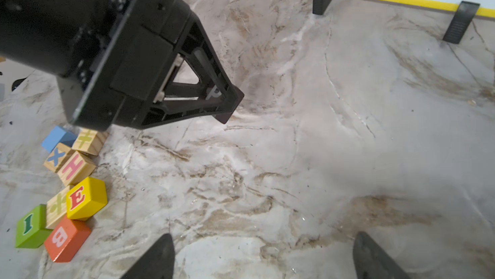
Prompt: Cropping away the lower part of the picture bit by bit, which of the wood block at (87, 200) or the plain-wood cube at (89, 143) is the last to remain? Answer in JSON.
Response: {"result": "the plain-wood cube"}

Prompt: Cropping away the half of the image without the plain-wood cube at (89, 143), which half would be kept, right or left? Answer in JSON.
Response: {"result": "left"}

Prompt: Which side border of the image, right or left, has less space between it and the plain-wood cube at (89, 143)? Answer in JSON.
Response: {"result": "left"}

